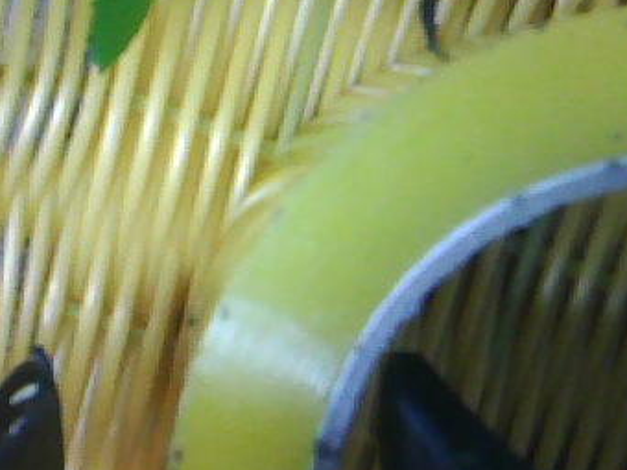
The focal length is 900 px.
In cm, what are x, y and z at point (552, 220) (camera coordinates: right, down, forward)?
(3.9, -0.3, 15.4)

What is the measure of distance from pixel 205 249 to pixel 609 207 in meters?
0.066

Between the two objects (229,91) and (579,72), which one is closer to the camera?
(579,72)

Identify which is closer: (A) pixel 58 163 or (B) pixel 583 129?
(B) pixel 583 129

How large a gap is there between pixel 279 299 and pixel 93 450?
7.1cm

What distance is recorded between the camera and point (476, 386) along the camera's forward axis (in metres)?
0.158

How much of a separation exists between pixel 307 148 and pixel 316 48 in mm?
19

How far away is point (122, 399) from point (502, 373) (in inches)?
2.51

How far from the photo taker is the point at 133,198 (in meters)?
0.146

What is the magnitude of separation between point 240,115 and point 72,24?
3.1cm

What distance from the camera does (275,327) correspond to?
9.7 centimetres

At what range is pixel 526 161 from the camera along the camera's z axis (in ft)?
0.322

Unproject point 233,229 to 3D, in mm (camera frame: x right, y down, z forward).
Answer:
(-13, -1, 144)

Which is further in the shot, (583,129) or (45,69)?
(45,69)

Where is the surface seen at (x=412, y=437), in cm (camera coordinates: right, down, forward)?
(1.0, 2.1, 9.6)

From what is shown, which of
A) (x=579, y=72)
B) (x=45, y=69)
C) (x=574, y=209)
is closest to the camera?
(x=579, y=72)

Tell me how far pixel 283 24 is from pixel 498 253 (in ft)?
0.170

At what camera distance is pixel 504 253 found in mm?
154

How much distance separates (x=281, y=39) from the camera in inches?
5.73

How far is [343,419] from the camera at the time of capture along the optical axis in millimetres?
100

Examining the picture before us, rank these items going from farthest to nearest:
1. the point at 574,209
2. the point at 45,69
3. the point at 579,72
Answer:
1. the point at 574,209
2. the point at 45,69
3. the point at 579,72

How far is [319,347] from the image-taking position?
3.87 inches

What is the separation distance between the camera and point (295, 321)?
0.098 m
